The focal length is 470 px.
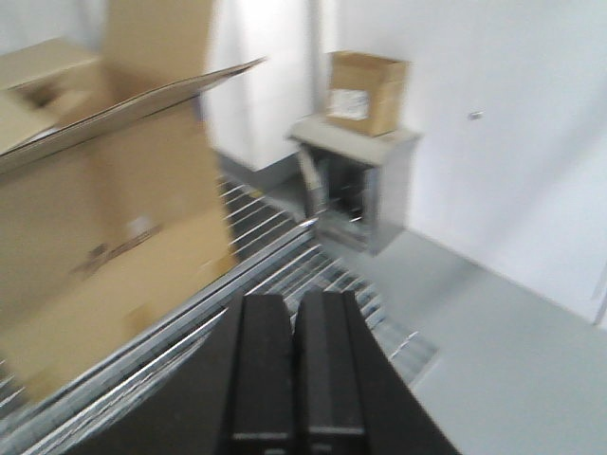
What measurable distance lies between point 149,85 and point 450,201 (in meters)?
0.91

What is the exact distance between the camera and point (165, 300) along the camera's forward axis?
3.359 ft

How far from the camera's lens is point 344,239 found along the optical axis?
154.4cm

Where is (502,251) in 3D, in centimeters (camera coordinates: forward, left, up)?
(134.2, -59.7, -13.1)

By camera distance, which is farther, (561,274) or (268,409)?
(561,274)

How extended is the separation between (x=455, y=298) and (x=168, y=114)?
36.70 inches

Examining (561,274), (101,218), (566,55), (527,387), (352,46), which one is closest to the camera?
(101,218)

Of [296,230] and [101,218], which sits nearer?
[101,218]

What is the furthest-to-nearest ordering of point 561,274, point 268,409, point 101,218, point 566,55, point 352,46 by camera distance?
point 352,46 > point 561,274 > point 566,55 > point 101,218 > point 268,409

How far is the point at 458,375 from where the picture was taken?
43.96 inches

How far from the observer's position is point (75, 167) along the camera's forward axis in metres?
0.77

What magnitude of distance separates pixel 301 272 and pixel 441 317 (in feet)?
1.32

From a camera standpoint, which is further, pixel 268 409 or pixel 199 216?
pixel 199 216

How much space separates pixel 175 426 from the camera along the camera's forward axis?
67 mm

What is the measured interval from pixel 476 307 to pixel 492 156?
1.350ft

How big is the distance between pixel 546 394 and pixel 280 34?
126.9 cm

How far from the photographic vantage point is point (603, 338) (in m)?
1.17

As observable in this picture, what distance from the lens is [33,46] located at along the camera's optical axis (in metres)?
1.21

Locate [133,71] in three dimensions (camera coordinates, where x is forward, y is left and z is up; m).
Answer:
(1.093, 0.370, 0.312)

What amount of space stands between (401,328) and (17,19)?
1278 mm

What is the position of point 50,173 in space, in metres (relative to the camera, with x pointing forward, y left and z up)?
(0.748, 0.384, 0.051)

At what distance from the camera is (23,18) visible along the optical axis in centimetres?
121.8

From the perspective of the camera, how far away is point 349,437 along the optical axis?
6.9cm
